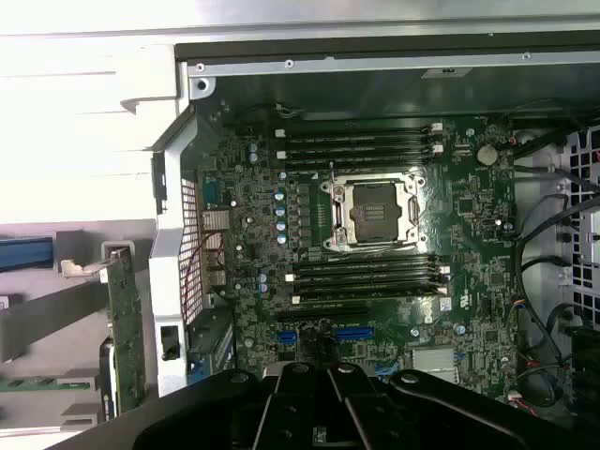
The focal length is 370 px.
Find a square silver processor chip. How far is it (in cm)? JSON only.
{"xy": [373, 206], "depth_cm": 35.6}
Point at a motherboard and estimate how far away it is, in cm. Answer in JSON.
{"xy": [357, 238], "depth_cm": 35.7}
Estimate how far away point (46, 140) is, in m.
0.366
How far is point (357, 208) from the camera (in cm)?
35.6
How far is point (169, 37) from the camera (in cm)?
36.4
